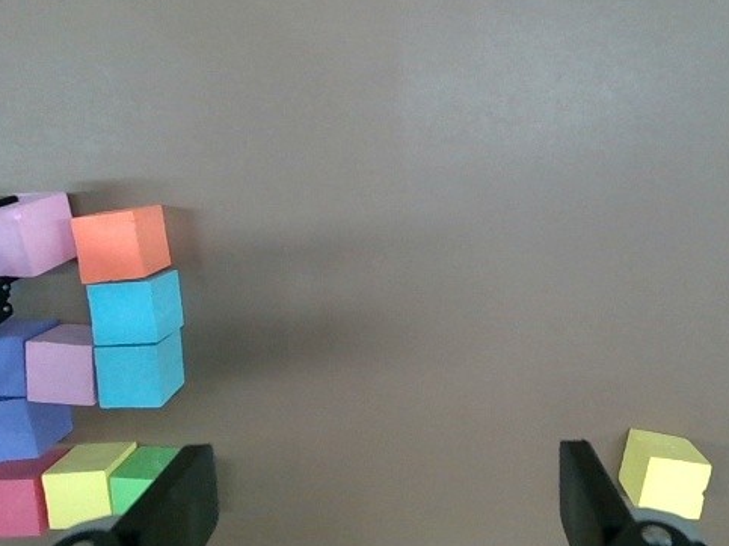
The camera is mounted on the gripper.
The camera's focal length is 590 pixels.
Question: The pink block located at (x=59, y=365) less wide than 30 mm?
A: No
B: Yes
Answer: A

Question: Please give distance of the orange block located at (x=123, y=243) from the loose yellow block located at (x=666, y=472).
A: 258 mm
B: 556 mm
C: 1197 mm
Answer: B

